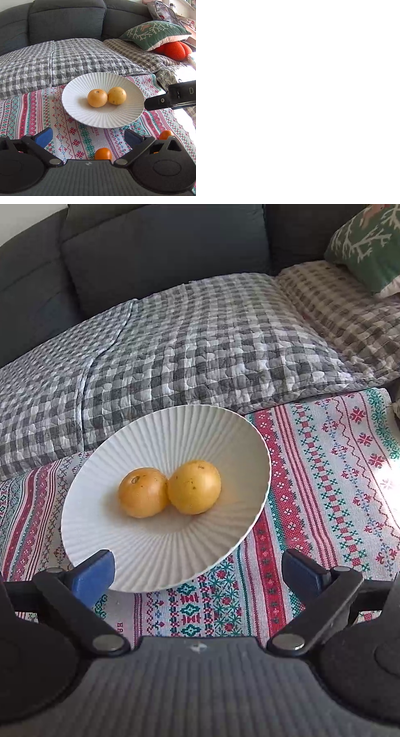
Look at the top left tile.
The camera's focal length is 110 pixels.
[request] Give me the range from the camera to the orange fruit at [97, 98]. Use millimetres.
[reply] Around 272 mm.
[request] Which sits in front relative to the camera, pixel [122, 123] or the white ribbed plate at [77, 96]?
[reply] Pixel [122, 123].
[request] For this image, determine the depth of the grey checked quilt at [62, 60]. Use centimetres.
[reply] Around 39.3 cm.
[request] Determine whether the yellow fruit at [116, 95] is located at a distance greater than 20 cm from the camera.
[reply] Yes.
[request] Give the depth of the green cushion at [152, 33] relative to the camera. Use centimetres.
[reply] Around 46.1 cm.
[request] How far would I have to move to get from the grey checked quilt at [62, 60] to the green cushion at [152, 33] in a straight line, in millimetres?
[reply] Around 466 mm.
